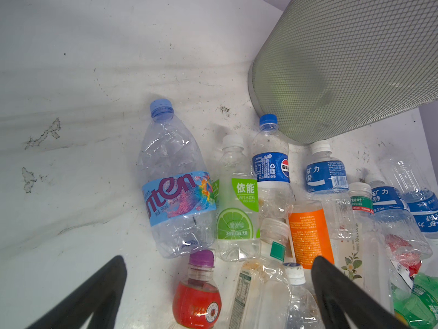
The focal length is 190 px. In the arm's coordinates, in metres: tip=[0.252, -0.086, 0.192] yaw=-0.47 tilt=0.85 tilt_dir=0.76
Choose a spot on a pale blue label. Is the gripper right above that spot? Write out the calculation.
Pale blue label: pixel (178, 196)
Where the gripper would land: (178, 248)
Gap right in the image ~ -0.003 m
Gap up in the image ~ 0.052 m
Image right, in the arm's axes = (cos(yaw), sin(yaw)) = (cos(-0.47), sin(-0.47)) = (0.892, -0.453)
Image up, in the arm's axes = (-sin(yaw), cos(yaw)) = (0.453, 0.892)
Move = gap right * image right + gap up * image up = -0.003 * (0.892, -0.453) + 0.052 * (0.453, 0.892) = (0.021, 0.048) m
Target = tip + move = (0.252, -0.086) + (0.021, 0.048) = (0.273, -0.038) m
Distance to move = sqrt(0.021**2 + 0.048**2) = 0.052 m
Lined up (within 0.02 m)? 0.052 >= 0.02, so no
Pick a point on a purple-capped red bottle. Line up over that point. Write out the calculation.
Purple-capped red bottle: pixel (197, 296)
Where the gripper would land: (178, 248)
Gap right in the image ~ 0.025 m
Gap up in the image ~ -0.047 m
Image right, in the arm's axes = (cos(yaw), sin(yaw)) = (cos(-0.47), sin(-0.47)) = (0.892, -0.453)
Image up, in the arm's axes = (-sin(yaw), cos(yaw)) = (0.453, 0.892)
Move = gap right * image right + gap up * image up = 0.025 * (0.892, -0.453) + (-0.047) * (0.453, 0.892) = (0.001, -0.053) m
Target = tip + move = (0.252, -0.086) + (0.001, -0.053) = (0.253, -0.139) m
Distance to move = sqrt(0.001**2 + (-0.053)**2) = 0.053 m
Lined up before the move (within 0.02 m)? 0.053 >= 0.02, so no
